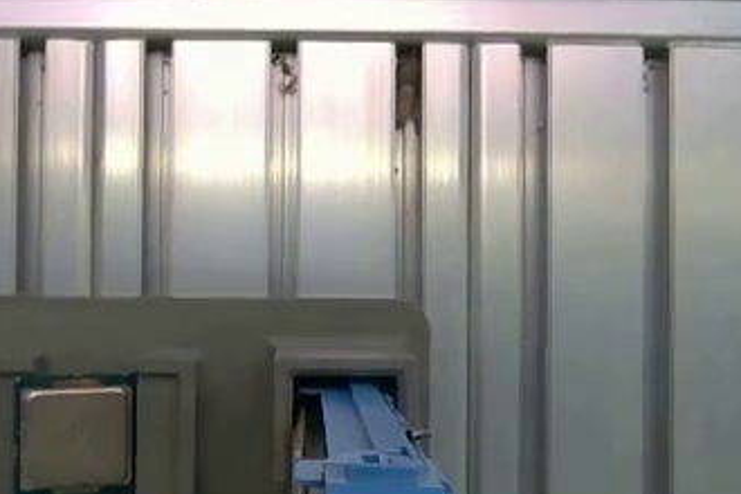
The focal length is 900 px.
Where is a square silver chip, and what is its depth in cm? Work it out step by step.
Location: (75, 430)
Endpoints: (19, 437), (131, 437)
Span in pixels = 131 - 19 = 112 px
Actual span ~ 3.2 cm
Depth = focal length * actual span / span in pixels = 900 * 3.2 / 112 = 25.7 cm
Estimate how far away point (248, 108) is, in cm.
28.5
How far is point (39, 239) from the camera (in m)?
0.28
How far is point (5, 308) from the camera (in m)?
0.27
